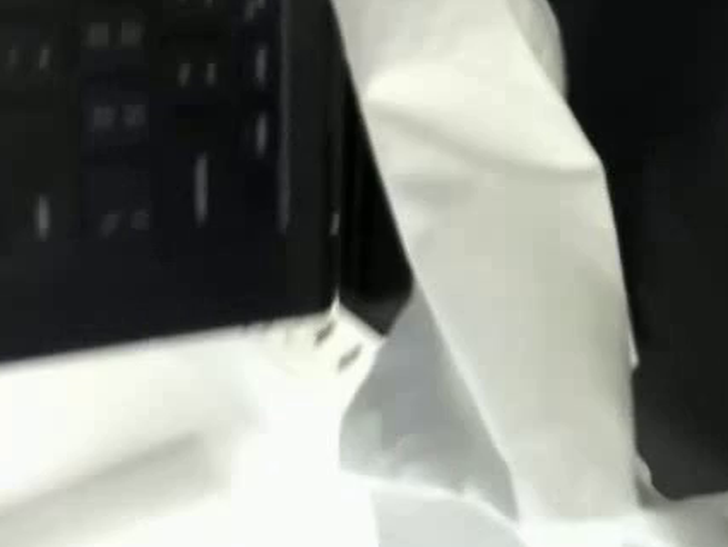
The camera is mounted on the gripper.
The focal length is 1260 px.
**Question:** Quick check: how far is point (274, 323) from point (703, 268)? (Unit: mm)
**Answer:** 147

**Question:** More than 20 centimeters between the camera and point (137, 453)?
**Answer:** yes

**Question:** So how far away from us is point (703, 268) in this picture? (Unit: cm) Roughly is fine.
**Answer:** 23

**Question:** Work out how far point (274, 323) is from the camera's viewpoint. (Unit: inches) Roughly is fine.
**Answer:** 14

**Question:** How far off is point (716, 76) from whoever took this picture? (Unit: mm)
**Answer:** 220

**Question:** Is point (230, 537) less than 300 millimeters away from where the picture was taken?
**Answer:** no

